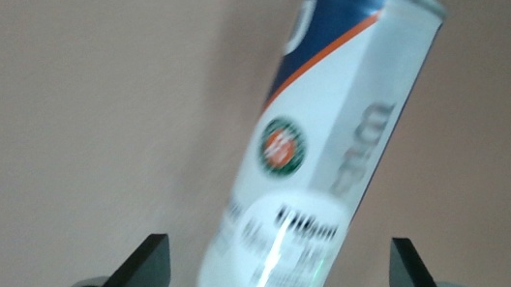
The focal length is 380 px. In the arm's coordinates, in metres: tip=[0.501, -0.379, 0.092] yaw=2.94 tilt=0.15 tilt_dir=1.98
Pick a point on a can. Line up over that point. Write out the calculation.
Can: at (364, 30)
Spot straight below the gripper: (279, 229)
Offset right in the picture ~ 0.041 m
Offset up in the picture ~ 0.097 m
Picture right, in the arm's axes = (cos(yaw), sin(yaw)) = (cos(2.94), sin(2.94)) = (-0.980, 0.200)
Picture up, in the arm's axes = (-sin(yaw), cos(yaw)) = (-0.200, -0.980)
Move = offset right * picture right + offset up * picture up = 0.041 * (-0.980, 0.200) + 0.097 * (-0.200, -0.980) = (-0.060, -0.087) m
Target = tip + move = (0.501, -0.379) + (-0.060, -0.087) = (0.441, -0.466) m
Distance to move = sqrt((-0.060)**2 + (-0.087)**2) = 0.106 m
Lined up to begin with (within 0.02 m)? 0.106 >= 0.02, so no
